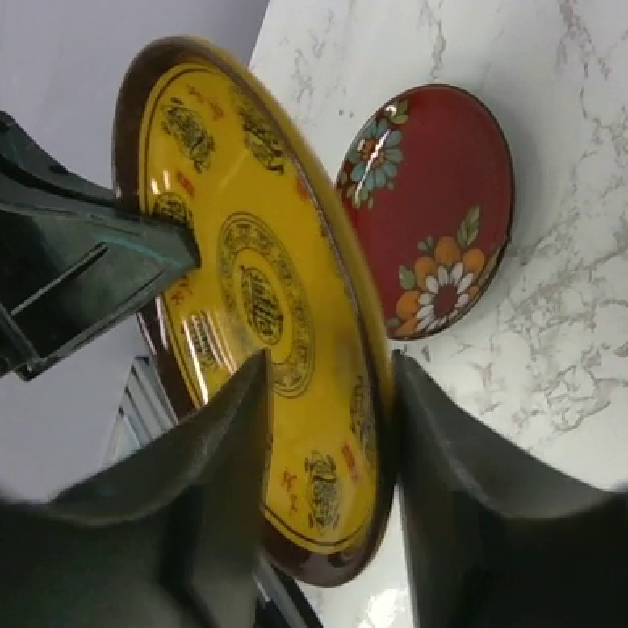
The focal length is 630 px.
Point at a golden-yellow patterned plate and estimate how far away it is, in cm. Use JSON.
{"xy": [210, 157], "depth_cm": 18.4}
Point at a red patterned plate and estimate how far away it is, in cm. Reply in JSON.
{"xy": [427, 175], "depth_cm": 40.0}
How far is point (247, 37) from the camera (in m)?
0.660
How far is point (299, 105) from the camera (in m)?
0.537
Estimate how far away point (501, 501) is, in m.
0.067
